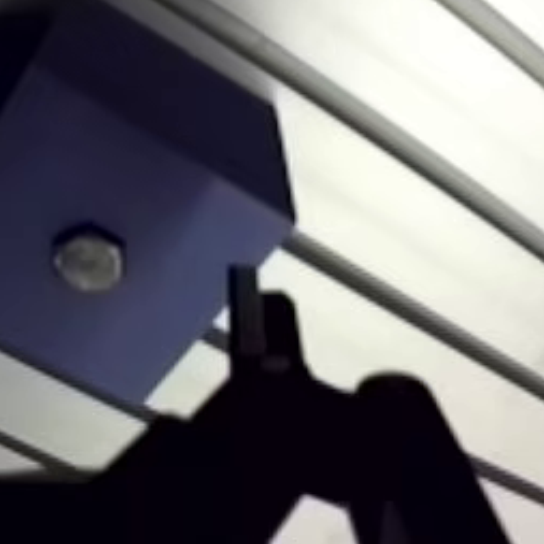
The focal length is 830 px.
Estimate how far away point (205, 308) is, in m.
0.212
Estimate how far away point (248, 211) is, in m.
0.198
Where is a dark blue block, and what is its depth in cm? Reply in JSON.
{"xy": [132, 145], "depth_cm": 18.9}
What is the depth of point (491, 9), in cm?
24.9
